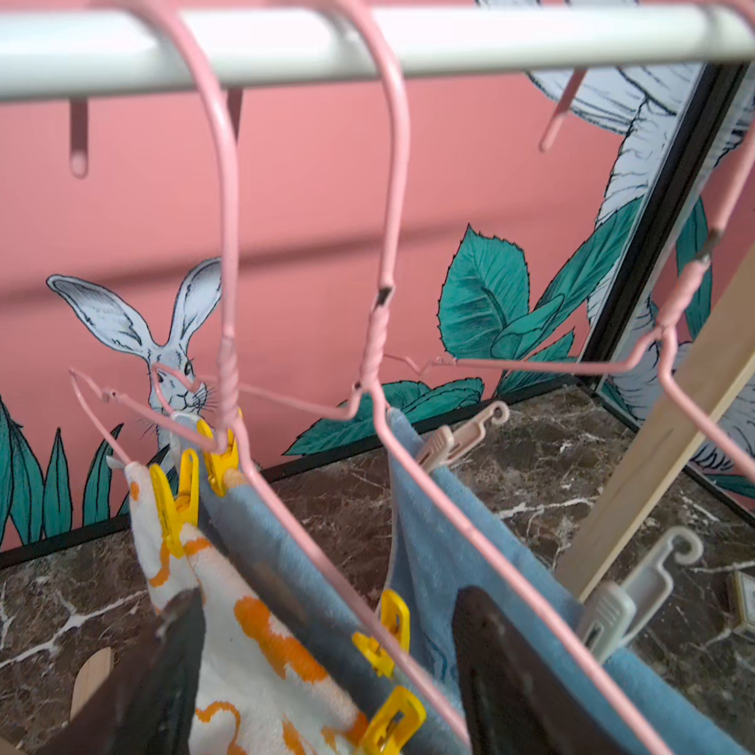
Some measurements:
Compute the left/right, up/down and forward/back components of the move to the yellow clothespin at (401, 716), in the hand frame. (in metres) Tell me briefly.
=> Shift 0.03 m to the right, 0.11 m down and 0.03 m forward.
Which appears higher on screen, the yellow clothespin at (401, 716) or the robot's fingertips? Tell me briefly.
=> In the photo, the robot's fingertips appear higher than the yellow clothespin at (401, 716).
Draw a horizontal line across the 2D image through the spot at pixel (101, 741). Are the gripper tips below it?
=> No.
